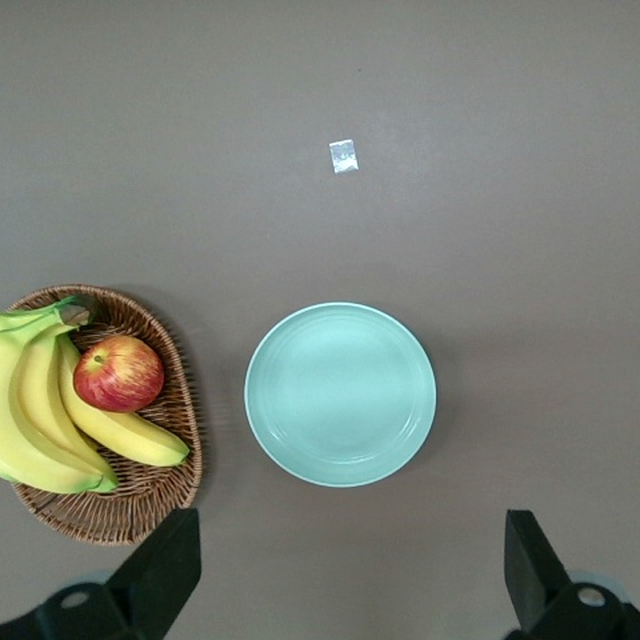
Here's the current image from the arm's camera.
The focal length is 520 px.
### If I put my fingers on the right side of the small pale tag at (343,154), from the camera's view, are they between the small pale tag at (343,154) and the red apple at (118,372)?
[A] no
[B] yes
A

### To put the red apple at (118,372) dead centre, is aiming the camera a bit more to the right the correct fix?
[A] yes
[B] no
B

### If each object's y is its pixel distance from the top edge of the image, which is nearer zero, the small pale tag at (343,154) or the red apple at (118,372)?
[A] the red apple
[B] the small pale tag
B

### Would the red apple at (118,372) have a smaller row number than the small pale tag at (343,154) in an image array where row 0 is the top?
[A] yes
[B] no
B

